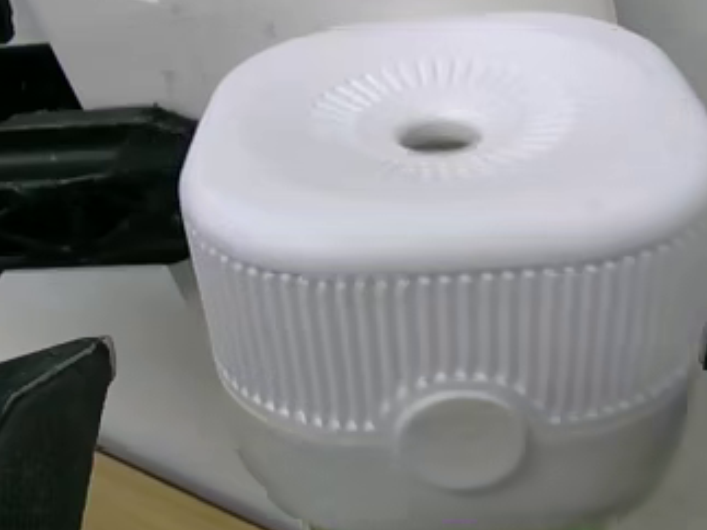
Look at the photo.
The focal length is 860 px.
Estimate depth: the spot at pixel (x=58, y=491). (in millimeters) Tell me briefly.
The estimated depth of the spot at pixel (x=58, y=491) from the camera is 83 mm.

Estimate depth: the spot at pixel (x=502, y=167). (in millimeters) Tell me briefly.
The estimated depth of the spot at pixel (x=502, y=167) from the camera is 86 mm.

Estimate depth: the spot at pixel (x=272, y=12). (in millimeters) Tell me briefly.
The estimated depth of the spot at pixel (x=272, y=12) from the camera is 130 mm.

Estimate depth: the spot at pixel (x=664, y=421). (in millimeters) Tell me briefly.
The estimated depth of the spot at pixel (x=664, y=421) from the camera is 92 mm.

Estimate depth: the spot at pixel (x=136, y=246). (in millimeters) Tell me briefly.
The estimated depth of the spot at pixel (x=136, y=246) from the camera is 140 mm.

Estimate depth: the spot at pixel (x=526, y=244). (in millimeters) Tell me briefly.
The estimated depth of the spot at pixel (x=526, y=244) from the camera is 78 mm.

